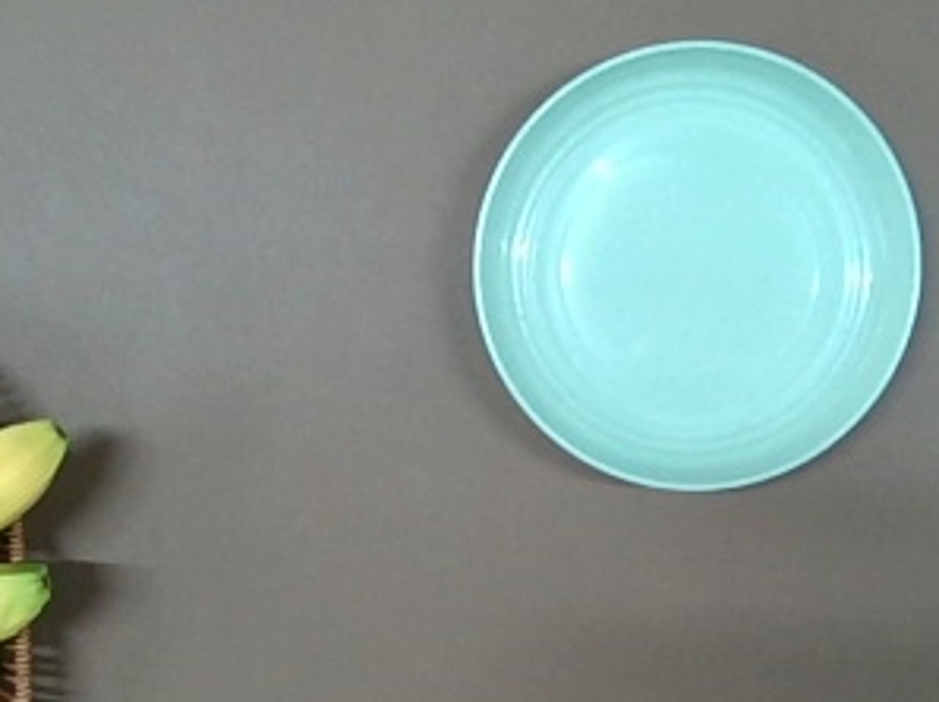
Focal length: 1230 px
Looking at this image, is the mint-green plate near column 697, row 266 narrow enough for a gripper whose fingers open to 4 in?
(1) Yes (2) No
2
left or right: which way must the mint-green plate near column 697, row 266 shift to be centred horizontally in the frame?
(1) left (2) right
1
